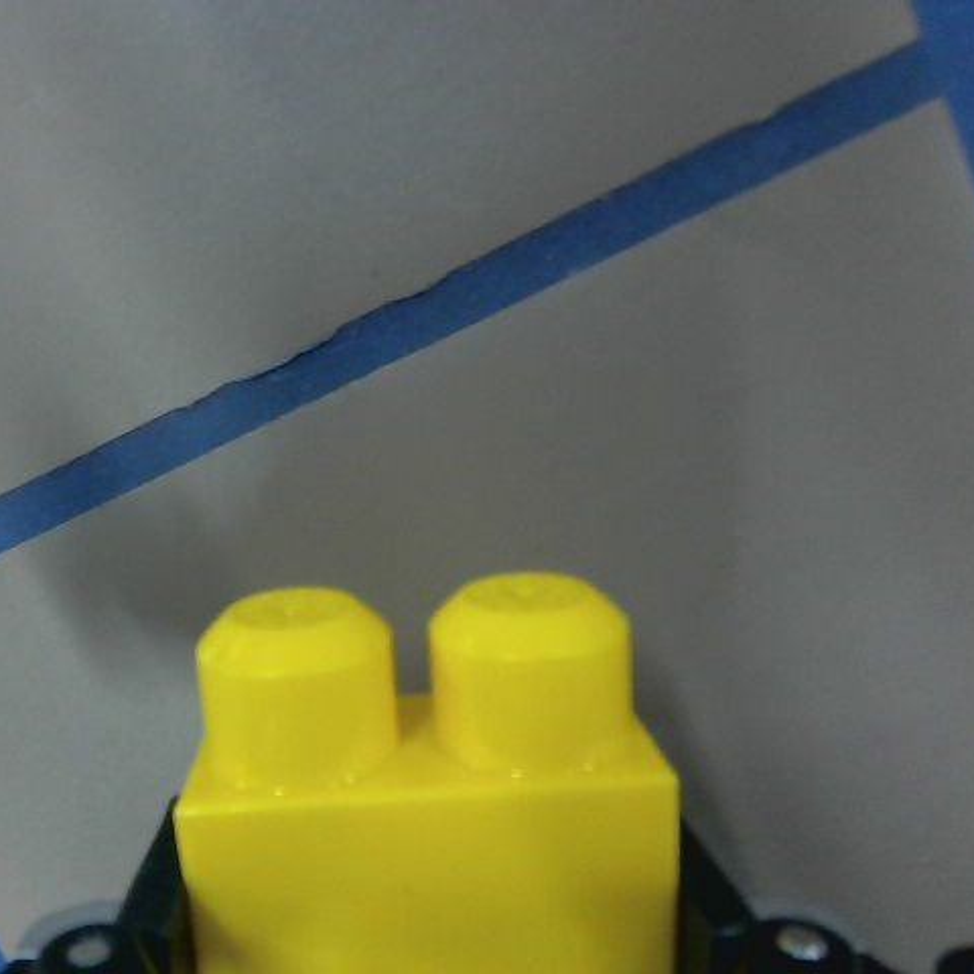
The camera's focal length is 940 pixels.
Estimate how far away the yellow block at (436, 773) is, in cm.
12.1
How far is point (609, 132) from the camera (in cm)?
16.0
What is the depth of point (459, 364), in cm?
17.0
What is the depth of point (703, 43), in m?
0.156
